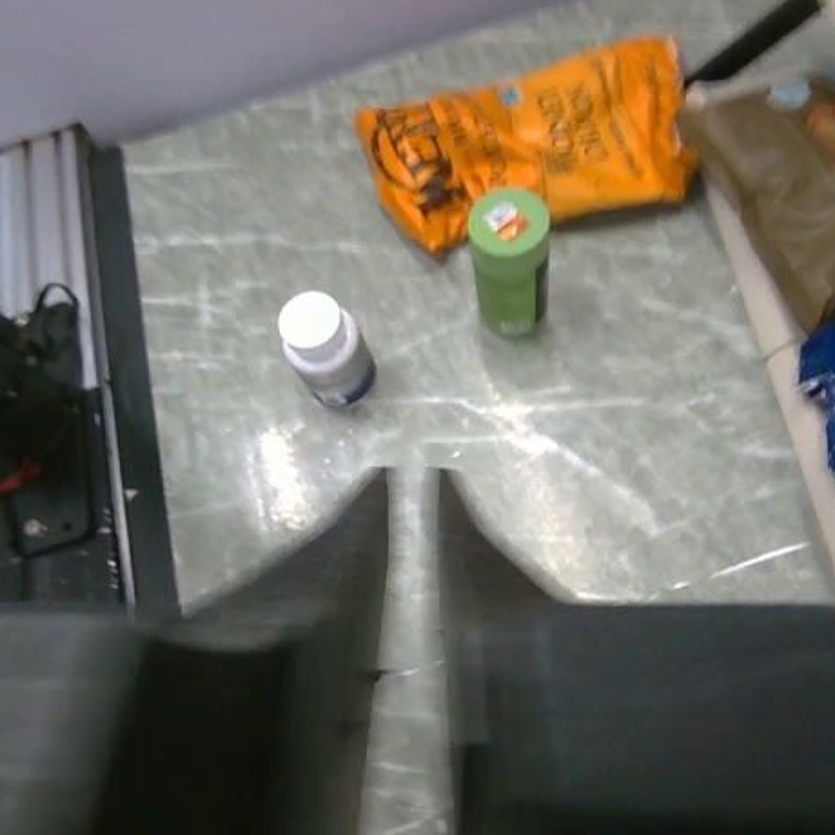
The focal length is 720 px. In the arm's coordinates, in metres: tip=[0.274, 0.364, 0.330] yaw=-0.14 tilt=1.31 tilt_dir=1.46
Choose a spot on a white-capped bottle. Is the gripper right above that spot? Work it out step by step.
White-capped bottle: at (325, 349)
Spot straight below the gripper: (499, 644)
Gap right in the image ≈ -0.097 m
Gap up in the image ≈ 0.165 m
Image right, in the arm's axes = (cos(yaw), sin(yaw)) = (cos(-0.14), sin(-0.14)) = (0.990, -0.140)
Image up, in the arm's axes = (-sin(yaw), cos(yaw)) = (0.140, 0.990)
Move = gap right × image right + gap up × image up = -0.097 × (0.990, -0.140) + 0.165 × (0.140, 0.990) = (-0.073, 0.177) m
Target = tip + move = (0.274, 0.364) + (-0.073, 0.177) = (0.201, 0.541) m
Length of the move = √((-0.073)² + 0.177²) = 0.191 m
Lined up (within 0.02 m)? 0.191 ≥ 0.02, so no
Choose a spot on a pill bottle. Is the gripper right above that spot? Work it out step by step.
Pill bottle: at (510, 216)
Spot straight below the gripper: (499, 644)
Gap right in the image ≈ 0.021 m
Gap up in the image ≈ 0.232 m
Image right, in the arm's axes = (cos(yaw), sin(yaw)) = (cos(-0.14), sin(-0.14)) = (0.990, -0.140)
Image up, in the arm's axes = (-sin(yaw), cos(yaw)) = (0.140, 0.990)
Move = gap right × image right + gap up × image up = 0.021 × (0.990, -0.140) + 0.232 × (0.140, 0.990) = (0.053, 0.227) m
Target = tip + move = (0.274, 0.364) + (0.053, 0.227) = (0.327, 0.591) m
Length of the move = √(0.053² + 0.227²) = 0.233 m
Lined up (within 0.02 m)? 0.233 ≥ 0.02, so no
